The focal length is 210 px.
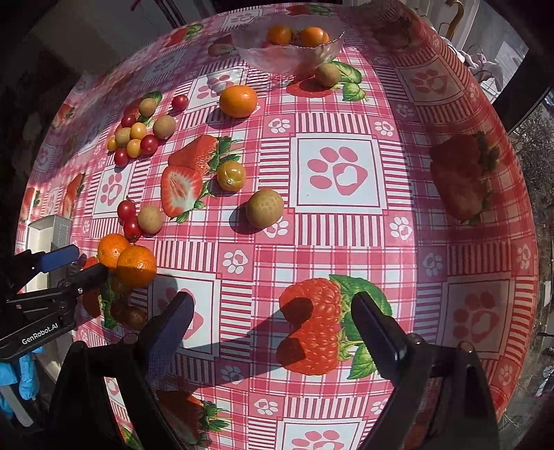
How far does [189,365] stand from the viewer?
0.502 ft

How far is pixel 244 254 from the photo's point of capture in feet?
0.536

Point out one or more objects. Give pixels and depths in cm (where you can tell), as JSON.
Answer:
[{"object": "large orange kumquat", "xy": [238, 101], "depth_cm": 16.1}, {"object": "longan", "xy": [327, 74], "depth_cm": 16.0}, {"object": "bowl", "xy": [287, 51]}]

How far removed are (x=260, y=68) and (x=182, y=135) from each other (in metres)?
0.114

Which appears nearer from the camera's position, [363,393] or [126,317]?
[363,393]

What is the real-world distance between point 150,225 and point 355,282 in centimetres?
17.3

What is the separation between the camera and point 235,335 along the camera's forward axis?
154mm

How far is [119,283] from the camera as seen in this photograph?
0.162 metres

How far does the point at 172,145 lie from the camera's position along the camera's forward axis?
0.652ft

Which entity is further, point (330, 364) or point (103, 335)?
point (103, 335)

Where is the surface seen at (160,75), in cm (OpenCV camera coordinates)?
(-18.5, -26.6, 24.1)

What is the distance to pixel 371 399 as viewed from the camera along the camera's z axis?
123 millimetres

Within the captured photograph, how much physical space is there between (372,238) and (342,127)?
103 millimetres

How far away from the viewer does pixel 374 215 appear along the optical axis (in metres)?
0.151

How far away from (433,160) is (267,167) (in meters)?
0.156

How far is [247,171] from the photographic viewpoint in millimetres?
176

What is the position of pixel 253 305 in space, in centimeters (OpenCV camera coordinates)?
(-1.4, 5.3, 15.6)

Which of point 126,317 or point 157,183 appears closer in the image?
point 126,317
